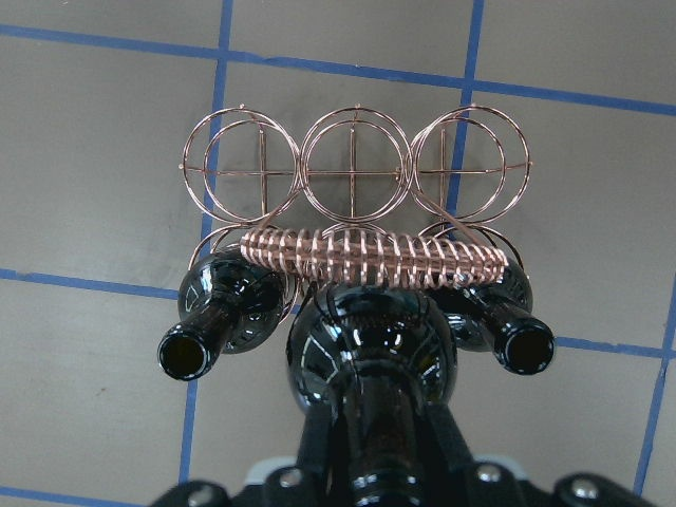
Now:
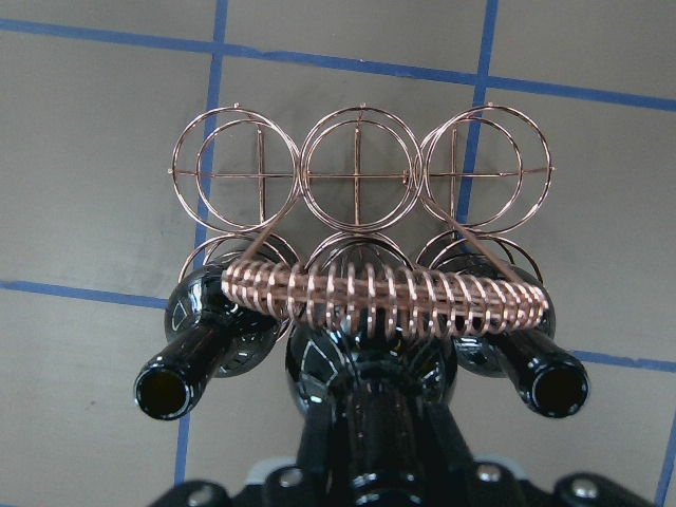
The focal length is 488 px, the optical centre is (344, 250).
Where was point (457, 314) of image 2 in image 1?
[433, 270]
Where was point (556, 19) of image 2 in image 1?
[536, 27]
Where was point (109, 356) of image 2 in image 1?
[119, 344]
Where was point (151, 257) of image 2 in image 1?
[159, 250]
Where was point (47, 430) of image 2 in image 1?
[59, 415]
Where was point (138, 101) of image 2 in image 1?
[148, 104]
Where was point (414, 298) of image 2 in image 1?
[398, 257]
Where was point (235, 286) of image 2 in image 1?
[251, 249]
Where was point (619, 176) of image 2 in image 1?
[596, 173]
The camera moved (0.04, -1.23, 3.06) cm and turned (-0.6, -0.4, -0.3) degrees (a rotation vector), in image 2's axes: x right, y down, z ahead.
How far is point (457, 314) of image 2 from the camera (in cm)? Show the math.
In image 1: (433, 270)
Lens distortion: small
Corrected for the turn = (433, 270) rotated by (0.6, 0.4, 0.3) degrees = (436, 265)
Parallax in y = 265 − 314 = -49 px
Pixels from centre = 265 − 250 = 15 px
Depth = (focal length × move down − pixels from centre × move ahead) / parallax = (488 × (-1.23) − 15 × 3.06) / (-49) = (-600.24 − 45.9) / (-49) = -646.14 / (-49) = 13.2 cm
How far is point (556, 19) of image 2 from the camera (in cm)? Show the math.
In image 1: (536, 27)
Lens distortion: small
Corrected for the turn = (536, 27) rotated by (0.6, 0.4, 0.3) degrees = (542, 21)
Parallax in x = 542 − 556 = -14 px
Pixels from centre = 542 − 344 = 198 px
Depth = (focal length × move right − pixels from centre × move ahead) / parallax = (488 × 0.04 − 198 × 3.06) / (-14) = (19.52 − 605.88) / (-14) = -586.36 / (-14) = 41.9 cm
